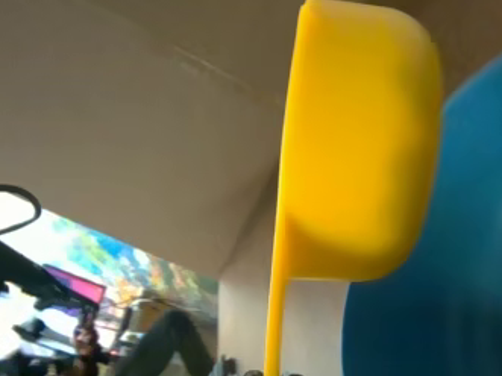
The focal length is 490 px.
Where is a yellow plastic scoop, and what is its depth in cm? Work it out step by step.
Location: (361, 137)
Opposite edges: (279, 193), (425, 207)
Apparent span = √((425 - 279)² + (207 - 193)²) = 147 px
Physical span ≈ 3.1 cm
Distance = focal length × physical span / apparent span = 490 × 3.1 / 147 = 10.3 cm
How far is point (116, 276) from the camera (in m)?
2.87
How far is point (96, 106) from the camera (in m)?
0.93
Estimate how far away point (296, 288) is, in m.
0.61
